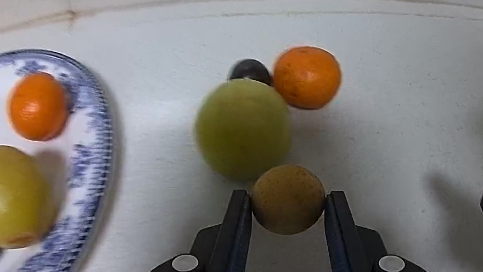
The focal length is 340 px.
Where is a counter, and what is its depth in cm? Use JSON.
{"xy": [429, 94], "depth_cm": 23.9}
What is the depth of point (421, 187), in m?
0.183
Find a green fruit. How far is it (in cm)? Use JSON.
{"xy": [243, 129], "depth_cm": 15.0}
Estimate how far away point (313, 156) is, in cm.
18.9
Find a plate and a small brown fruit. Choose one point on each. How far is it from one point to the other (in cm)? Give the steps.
Plate: at (94, 149), depth ≈ 15.9 cm
Small brown fruit: at (287, 199), depth ≈ 11.7 cm
Difference across the image ≈ 10.4 cm
Depth difference = 15.9 - 11.7 = 4.2 cm
Total distance = √(difference across the image² + depth difference²) = √(10.4² + 4.2²) = 11.2 cm
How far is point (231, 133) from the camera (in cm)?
15.0
